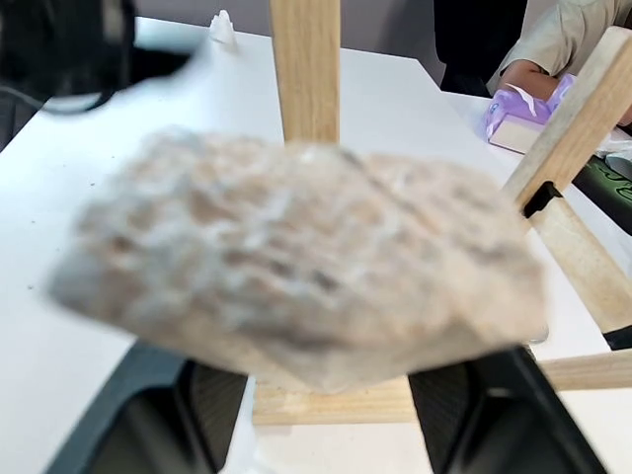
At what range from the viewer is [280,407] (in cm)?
20.9

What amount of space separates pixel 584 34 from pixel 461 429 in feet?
3.498

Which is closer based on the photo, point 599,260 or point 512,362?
point 512,362

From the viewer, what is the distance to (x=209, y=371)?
6.5 centimetres

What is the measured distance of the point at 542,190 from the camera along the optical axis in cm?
17.6

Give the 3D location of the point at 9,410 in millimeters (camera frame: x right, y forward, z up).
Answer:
(-207, 194, -105)

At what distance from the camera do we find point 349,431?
212 mm

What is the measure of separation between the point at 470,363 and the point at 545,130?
6.83 inches

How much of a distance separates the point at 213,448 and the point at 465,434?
2.14 inches

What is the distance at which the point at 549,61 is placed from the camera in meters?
0.685

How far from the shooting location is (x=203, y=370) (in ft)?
0.204

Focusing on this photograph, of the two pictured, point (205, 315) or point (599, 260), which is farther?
point (599, 260)

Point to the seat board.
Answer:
[336, 403]

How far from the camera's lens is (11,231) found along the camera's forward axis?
27.3cm

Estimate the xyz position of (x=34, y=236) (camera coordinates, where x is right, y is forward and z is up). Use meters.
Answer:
(-0.263, 0.274, 0.015)

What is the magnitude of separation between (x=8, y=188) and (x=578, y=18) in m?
1.149

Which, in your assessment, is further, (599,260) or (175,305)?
(599,260)

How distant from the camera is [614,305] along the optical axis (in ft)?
0.474
